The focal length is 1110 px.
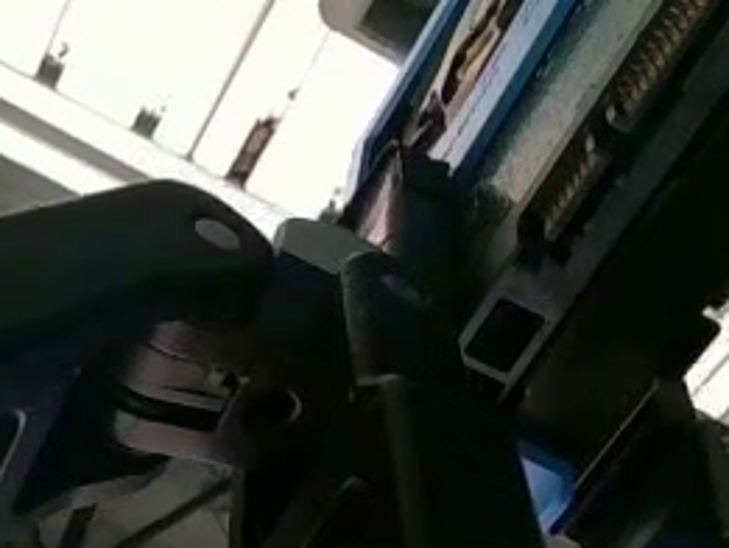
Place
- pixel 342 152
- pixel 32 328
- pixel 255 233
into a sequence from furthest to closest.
1. pixel 342 152
2. pixel 255 233
3. pixel 32 328

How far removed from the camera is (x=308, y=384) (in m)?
0.11

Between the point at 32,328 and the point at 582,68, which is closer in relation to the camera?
the point at 32,328

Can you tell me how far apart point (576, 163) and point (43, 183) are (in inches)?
52.51

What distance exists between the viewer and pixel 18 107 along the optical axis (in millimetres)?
445

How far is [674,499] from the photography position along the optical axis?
0.383ft

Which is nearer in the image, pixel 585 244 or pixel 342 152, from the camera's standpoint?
pixel 585 244

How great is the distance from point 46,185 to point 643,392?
1332 mm

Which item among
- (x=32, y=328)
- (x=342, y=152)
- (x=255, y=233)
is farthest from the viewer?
(x=342, y=152)

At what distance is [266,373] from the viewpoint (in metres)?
0.11

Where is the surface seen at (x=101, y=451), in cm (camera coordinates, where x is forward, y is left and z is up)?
(10.5, 2.5, -1.7)

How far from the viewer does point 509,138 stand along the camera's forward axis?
0.15m

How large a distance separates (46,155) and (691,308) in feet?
1.20

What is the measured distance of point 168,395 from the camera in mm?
109

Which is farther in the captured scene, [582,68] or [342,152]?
[342,152]

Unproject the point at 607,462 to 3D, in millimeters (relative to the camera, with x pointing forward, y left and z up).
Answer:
(129, -29, -22)

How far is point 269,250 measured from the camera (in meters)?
0.12

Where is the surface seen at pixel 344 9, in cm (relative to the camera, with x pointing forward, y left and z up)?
(39.9, 0.6, 9.3)

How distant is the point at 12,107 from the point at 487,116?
32.6 centimetres

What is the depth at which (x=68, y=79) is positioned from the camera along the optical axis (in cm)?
43.2

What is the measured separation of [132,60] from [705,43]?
343mm

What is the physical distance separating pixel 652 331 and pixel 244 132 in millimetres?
329

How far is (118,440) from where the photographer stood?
106 mm
